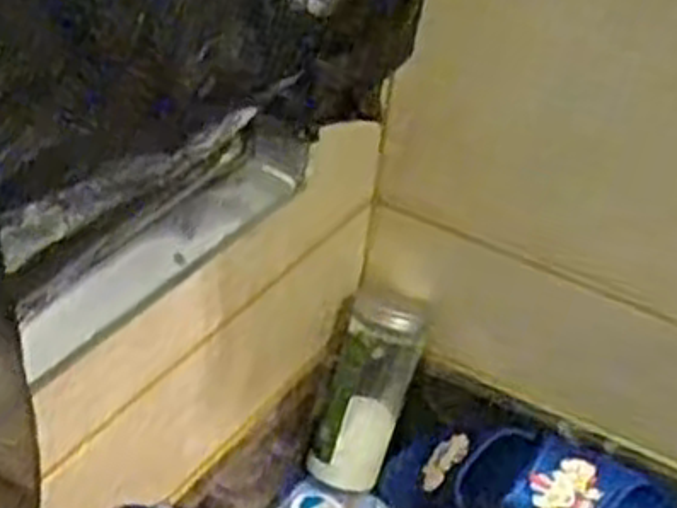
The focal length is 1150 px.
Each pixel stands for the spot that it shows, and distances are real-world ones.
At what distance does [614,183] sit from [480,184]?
3.72 inches

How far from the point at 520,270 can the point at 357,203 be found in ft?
0.431

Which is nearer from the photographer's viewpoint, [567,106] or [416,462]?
[567,106]

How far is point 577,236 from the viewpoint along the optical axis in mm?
835

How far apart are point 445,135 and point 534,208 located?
82 mm

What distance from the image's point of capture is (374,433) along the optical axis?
0.921 metres

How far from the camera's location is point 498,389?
90.6 centimetres

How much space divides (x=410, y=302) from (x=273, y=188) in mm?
282

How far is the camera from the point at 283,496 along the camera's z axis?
2.965 ft

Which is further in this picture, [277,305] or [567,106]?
[277,305]

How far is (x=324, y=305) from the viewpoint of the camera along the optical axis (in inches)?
36.25

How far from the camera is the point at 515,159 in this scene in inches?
32.81

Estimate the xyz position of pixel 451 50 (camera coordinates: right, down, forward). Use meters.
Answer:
(0.076, -0.139, 0.811)

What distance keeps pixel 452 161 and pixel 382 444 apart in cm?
23.5

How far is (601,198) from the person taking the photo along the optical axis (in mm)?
819

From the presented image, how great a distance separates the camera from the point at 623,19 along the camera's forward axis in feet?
2.477

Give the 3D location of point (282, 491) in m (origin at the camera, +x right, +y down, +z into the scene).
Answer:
(-0.045, 0.189, 0.907)

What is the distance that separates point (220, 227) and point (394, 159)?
0.269 metres

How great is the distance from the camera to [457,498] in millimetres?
829

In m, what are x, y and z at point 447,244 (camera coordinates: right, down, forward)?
(0.081, -0.006, 0.881)

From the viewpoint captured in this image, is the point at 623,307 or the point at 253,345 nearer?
the point at 623,307
